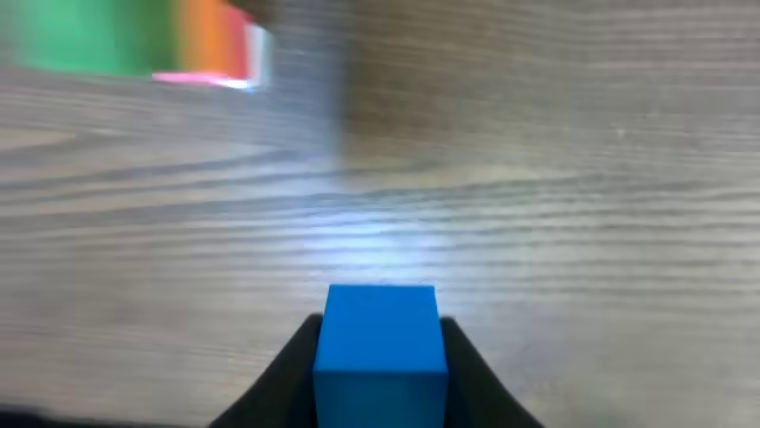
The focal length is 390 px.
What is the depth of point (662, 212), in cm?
20.0
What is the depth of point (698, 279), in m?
0.213
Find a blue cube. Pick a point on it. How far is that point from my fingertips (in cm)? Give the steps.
Where the fingertips would meet: pixel (379, 337), depth ≈ 9.9 cm
Blue cube: pixel (381, 370), depth ≈ 7.1 cm
Ahead = object depth - fingertip depth = 7.1 - 9.9 = -2.8 cm
Right of the fingertips ≈ 0.0 cm
Down from the fingertips ≈ -0.3 cm
Total distance = √(ahead² + right² + down²) = √((-2.8)² + 0.0² + (-0.3)²) = 2.8 cm
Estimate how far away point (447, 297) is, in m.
0.223
